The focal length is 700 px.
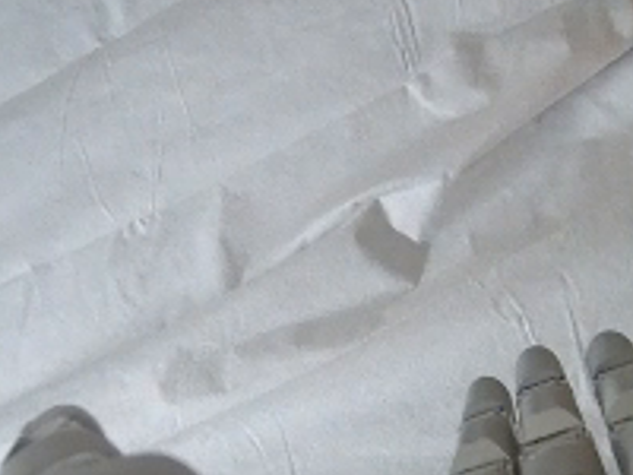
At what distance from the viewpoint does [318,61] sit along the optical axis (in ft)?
2.241

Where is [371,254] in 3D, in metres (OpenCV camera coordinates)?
(0.051, 0.016, 0.608)

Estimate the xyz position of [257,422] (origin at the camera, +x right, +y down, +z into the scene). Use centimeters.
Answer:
(-5.0, 15.4, 61.8)

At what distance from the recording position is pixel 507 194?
1.936 feet

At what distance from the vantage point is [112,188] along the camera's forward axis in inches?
29.24

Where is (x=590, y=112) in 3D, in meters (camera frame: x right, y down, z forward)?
(0.229, -0.093, 0.579)

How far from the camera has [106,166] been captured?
0.749 metres

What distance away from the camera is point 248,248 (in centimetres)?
67.0

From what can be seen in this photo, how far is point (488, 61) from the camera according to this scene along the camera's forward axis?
625mm

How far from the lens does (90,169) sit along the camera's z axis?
29.73 inches

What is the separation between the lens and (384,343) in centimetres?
59.3

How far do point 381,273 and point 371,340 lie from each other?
2.10 inches

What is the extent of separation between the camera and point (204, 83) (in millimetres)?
721

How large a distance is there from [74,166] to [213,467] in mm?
328
